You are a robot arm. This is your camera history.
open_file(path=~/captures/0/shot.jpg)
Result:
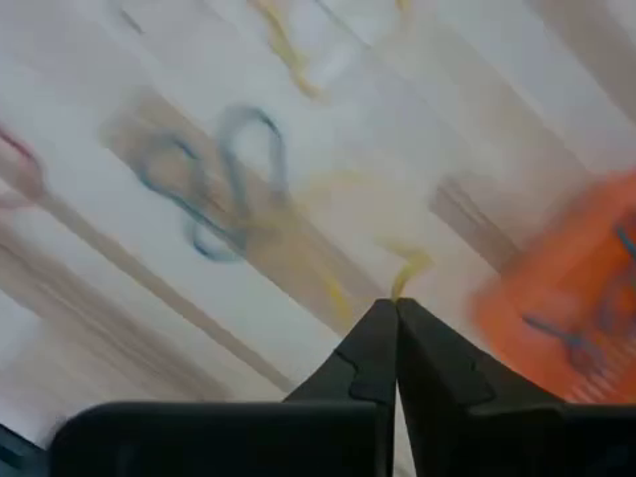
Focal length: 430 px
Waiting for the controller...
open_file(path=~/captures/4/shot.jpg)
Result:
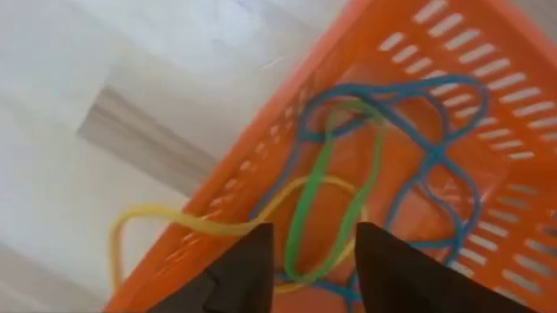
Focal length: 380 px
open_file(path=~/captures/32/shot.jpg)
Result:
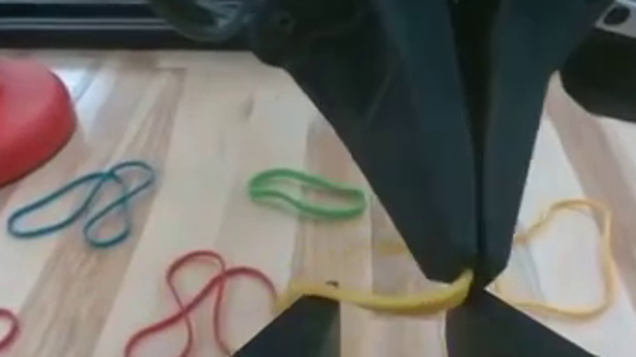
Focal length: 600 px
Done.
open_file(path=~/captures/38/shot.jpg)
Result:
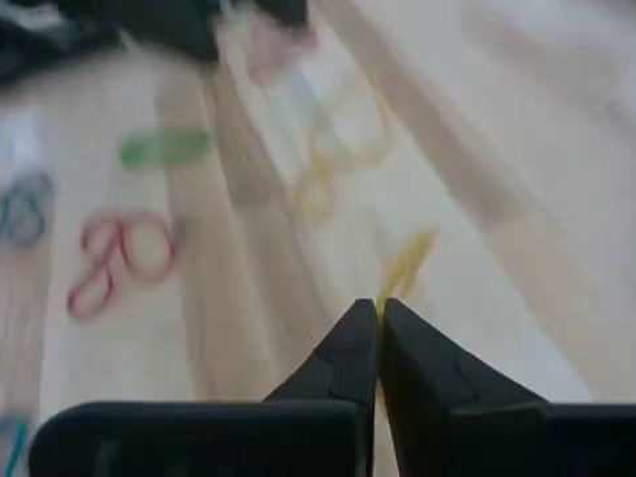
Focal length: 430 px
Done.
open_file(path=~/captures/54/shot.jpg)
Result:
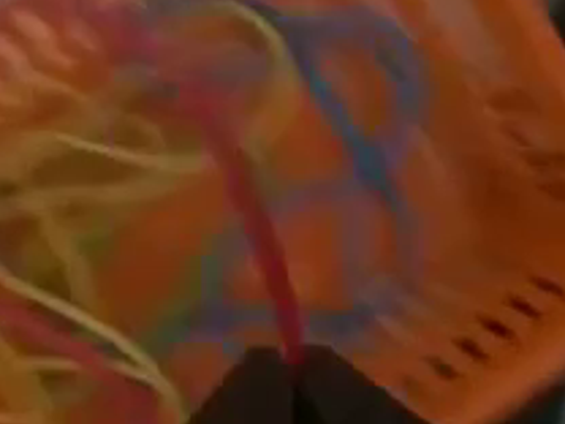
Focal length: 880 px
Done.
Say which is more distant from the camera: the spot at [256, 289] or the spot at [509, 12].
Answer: the spot at [256, 289]
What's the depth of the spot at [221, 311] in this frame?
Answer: about 21.2 centimeters
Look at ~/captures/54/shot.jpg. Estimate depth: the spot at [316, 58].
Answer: about 21.0 centimeters
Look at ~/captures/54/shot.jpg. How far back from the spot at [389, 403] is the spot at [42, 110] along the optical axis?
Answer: about 11.2 centimeters
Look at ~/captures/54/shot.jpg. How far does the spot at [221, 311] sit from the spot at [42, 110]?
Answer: about 6.3 centimeters
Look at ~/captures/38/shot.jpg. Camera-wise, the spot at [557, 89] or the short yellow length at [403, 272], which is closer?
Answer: the short yellow length at [403, 272]
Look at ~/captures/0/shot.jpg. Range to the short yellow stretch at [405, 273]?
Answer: about 24.7 centimeters
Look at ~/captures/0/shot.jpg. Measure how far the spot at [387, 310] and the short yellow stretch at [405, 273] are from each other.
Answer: about 15.4 centimeters
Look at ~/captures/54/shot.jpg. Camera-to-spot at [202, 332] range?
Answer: about 21.2 centimeters
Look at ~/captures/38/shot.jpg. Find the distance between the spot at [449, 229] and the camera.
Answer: about 24.9 centimeters
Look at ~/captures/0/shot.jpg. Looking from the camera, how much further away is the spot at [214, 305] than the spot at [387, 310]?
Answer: about 14.1 centimeters
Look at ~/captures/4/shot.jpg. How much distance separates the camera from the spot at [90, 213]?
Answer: about 15.6 centimeters
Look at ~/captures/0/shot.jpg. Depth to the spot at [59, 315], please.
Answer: about 23.0 centimeters
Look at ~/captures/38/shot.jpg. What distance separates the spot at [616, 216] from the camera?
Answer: about 23.0 centimeters
